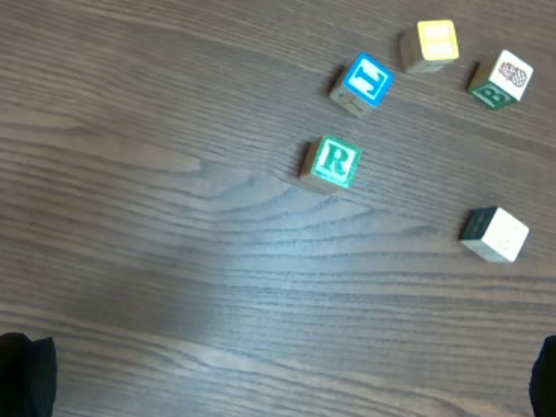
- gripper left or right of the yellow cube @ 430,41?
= left
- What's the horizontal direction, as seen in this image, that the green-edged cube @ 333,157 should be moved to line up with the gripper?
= left
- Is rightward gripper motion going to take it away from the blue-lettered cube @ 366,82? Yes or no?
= No.
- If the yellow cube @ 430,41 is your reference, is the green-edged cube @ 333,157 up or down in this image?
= down
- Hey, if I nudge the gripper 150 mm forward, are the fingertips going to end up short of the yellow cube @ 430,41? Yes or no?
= Yes.
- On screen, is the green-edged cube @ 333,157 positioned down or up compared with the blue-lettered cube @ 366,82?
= down
